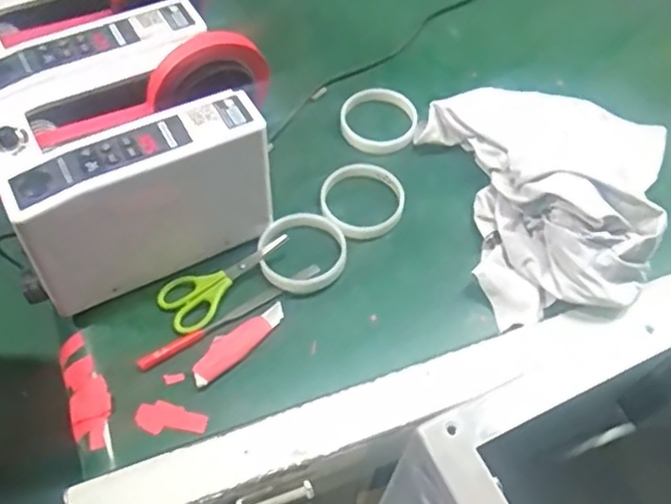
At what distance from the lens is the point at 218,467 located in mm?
529

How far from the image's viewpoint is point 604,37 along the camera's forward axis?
0.856 meters

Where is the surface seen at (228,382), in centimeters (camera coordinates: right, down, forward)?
(-9.1, 11.2, 57.4)

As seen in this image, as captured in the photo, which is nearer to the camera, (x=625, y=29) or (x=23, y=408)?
(x=625, y=29)

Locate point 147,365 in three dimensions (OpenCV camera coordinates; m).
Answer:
(-0.160, 0.097, 0.575)

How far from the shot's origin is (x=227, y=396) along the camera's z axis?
0.567m

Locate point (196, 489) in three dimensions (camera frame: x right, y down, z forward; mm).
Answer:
(-107, 183, 519)

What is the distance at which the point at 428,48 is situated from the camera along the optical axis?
0.820 metres

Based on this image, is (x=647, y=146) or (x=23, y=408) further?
(x=23, y=408)

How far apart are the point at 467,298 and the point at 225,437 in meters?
0.249

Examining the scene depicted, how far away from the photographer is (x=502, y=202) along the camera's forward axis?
2.189ft

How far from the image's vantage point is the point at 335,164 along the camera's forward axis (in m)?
0.706

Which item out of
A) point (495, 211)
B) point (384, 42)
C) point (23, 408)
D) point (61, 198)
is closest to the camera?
point (61, 198)

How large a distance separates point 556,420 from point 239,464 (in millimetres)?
329

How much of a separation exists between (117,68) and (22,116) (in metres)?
0.091

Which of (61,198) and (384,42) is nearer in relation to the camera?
(61,198)

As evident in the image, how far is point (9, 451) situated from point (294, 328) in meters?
0.929

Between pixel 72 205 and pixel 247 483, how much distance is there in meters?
0.253

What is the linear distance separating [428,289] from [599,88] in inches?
14.80

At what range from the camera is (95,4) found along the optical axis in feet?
2.086

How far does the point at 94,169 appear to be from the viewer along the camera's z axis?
0.511 m

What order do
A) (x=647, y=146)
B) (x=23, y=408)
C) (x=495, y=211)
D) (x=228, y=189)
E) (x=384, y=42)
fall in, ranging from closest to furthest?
(x=228, y=189), (x=495, y=211), (x=647, y=146), (x=384, y=42), (x=23, y=408)

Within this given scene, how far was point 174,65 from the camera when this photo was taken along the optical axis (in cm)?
56.5
